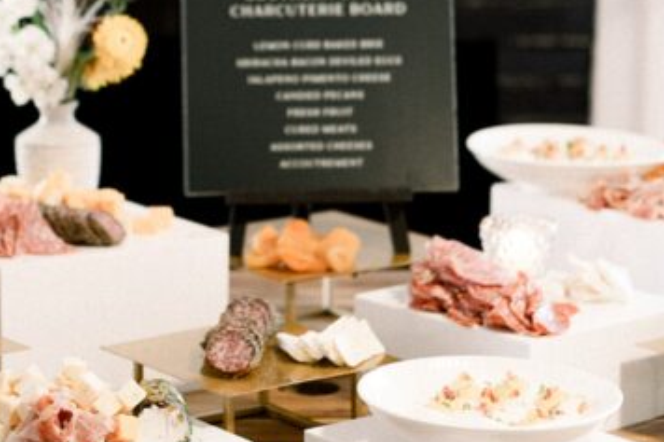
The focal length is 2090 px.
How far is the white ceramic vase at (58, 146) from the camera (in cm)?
216.6
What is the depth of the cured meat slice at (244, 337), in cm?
176.7
